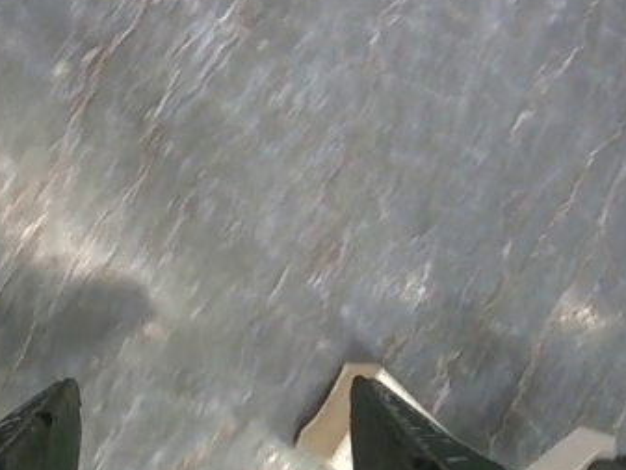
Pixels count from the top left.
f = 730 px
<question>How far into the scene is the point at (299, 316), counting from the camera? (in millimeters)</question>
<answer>207</answer>
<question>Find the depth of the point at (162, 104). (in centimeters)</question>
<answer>17.5</answer>
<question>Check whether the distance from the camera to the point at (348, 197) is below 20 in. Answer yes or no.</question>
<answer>yes</answer>
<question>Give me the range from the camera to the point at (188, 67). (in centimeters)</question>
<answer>17.8</answer>
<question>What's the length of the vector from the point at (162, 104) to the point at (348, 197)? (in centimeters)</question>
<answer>6.3</answer>
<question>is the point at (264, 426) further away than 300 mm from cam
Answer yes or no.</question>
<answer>no</answer>
